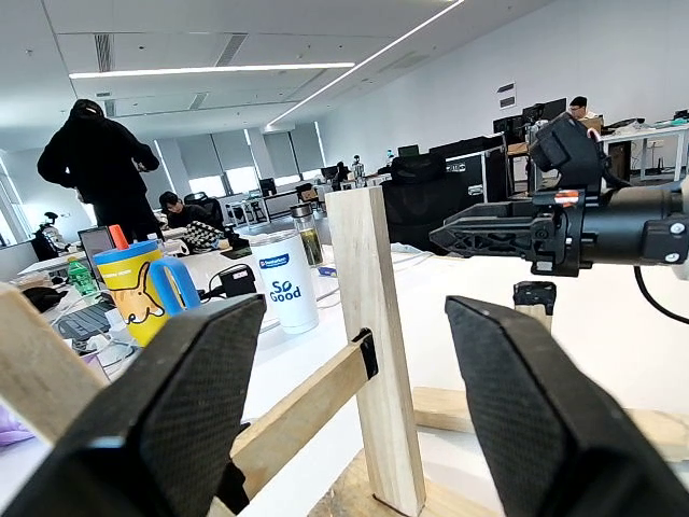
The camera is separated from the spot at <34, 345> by 93 millimeters.
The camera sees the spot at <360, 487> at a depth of 243 millimeters.
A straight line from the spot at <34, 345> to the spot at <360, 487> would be 224 millimeters long.
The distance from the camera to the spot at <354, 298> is 216 millimeters.
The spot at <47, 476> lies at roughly 43 millimeters from the camera.
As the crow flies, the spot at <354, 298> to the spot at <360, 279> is 14 millimeters.
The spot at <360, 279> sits 211 millimeters from the camera.
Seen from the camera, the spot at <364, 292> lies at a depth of 210 millimeters.
